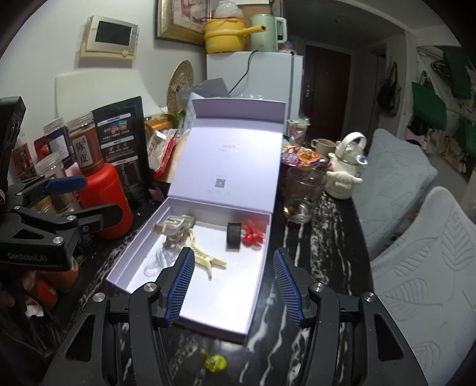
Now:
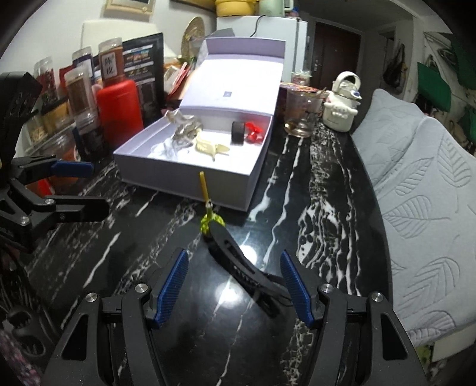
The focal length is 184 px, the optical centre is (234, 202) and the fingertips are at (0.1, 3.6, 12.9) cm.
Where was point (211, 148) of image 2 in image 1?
[206, 263]
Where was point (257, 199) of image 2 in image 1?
[255, 326]
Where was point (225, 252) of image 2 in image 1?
out of view
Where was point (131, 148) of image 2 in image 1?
[121, 270]
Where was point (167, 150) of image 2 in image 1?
[159, 261]
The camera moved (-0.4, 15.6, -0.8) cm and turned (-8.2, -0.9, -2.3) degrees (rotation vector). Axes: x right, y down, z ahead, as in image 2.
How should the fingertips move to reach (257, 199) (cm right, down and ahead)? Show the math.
Same point in image 1: (255, 326)
Lens distortion: too large to triangulate
Depth ≈ 25.4 cm
Right of the camera = (x − centre x) × depth / focal length = (257 − 234) × 25.4 / 184 = 3.2 cm
Down from the camera = (y − centre y) × depth / focal length = (199 − 202) × 25.4 / 184 = -0.4 cm
Offset = (right, down, depth) − fingertips = (3.2, -0.4, 25.4) − (0.1, 3.6, 12.9) = (3.1, -4.0, 12.5) cm
Between the fingers? no
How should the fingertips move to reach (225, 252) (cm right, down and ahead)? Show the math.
Same point in image 1: out of view, so can't triangulate
Depth ≈ 16.9 cm
Right of the camera = (x − centre x) × depth / focal length = (225 − 234) × 16.9 / 184 = -0.8 cm
Down from the camera = (y − centre y) × depth / focal length = (252 − 202) × 16.9 / 184 = 4.6 cm
Offset = (right, down, depth) − fingertips = (-0.8, 4.6, 16.9) − (0.1, 3.6, 12.9) = (-0.9, 1.0, 4.0) cm
Between the fingers? no
